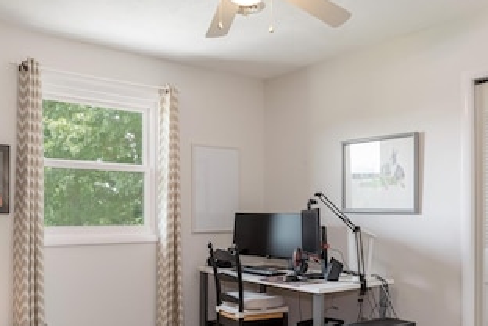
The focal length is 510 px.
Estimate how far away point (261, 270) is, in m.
4.061
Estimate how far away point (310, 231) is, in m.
3.804
